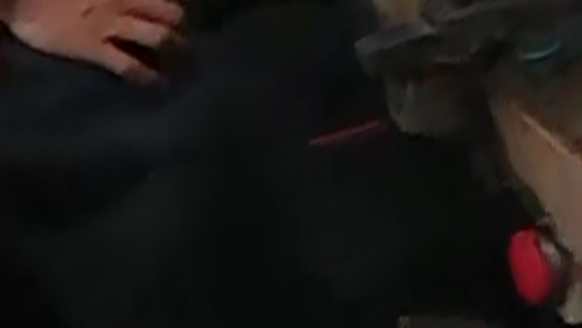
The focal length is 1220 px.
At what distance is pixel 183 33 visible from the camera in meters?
1.021

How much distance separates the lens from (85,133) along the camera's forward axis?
0.969 meters

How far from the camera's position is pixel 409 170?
4.361 ft

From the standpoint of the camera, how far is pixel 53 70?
0.946 metres

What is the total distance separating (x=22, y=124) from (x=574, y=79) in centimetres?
41.9

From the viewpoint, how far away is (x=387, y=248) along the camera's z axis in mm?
1320

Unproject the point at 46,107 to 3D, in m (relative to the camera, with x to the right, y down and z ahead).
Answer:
(-0.187, -0.043, 0.934)

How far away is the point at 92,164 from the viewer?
1.001 meters

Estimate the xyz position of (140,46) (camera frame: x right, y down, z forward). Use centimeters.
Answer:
(-12.2, -9.5, 99.0)

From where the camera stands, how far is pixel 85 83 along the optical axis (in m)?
0.956

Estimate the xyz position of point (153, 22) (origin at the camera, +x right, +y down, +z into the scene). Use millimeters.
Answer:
(-112, -114, 989)

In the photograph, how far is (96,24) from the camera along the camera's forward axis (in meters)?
0.979

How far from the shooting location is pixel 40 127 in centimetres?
92.8
